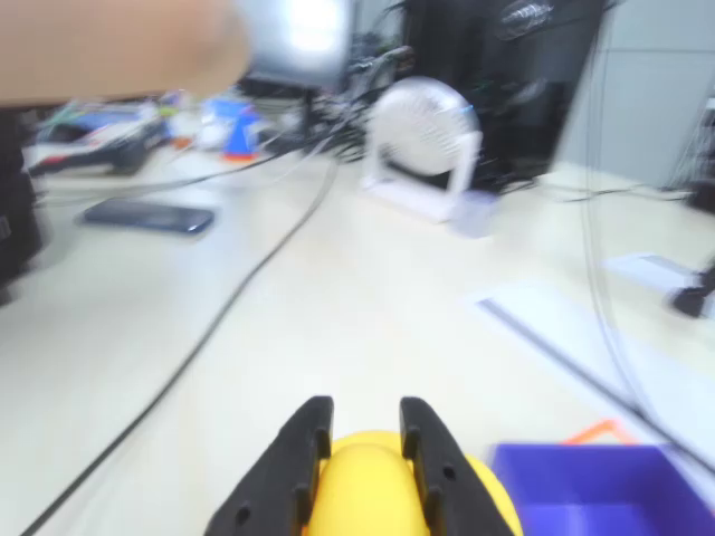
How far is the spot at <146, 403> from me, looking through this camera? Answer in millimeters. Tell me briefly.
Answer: The distance from the camera to the spot at <146, 403> is 294 mm.
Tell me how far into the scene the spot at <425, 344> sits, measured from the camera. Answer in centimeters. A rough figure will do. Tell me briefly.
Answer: From where the picture was taken, the spot at <425, 344> is about 38 cm away.
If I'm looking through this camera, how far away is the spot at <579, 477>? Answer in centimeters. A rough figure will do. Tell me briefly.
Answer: From the viewpoint of this photo, the spot at <579, 477> is 23 cm away.
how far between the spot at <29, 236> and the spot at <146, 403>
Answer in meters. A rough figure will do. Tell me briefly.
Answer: From the spot at <29, 236> to the spot at <146, 403> it is 0.25 m.
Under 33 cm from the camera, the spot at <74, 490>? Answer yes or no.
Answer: yes
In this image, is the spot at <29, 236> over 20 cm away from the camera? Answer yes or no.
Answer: yes
